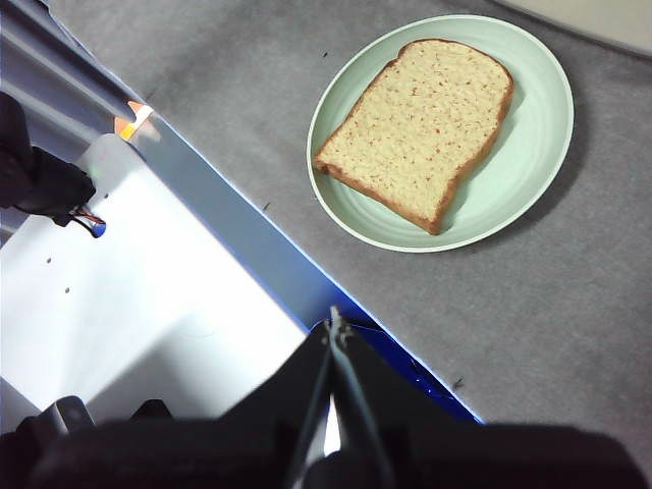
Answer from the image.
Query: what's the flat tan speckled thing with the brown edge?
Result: It's a slice of bread.
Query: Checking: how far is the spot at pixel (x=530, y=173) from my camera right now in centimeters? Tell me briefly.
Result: It's roughly 32.8 cm from the lens.
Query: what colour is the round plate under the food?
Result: The plate is pale green.
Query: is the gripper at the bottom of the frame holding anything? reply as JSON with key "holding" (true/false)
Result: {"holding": false}
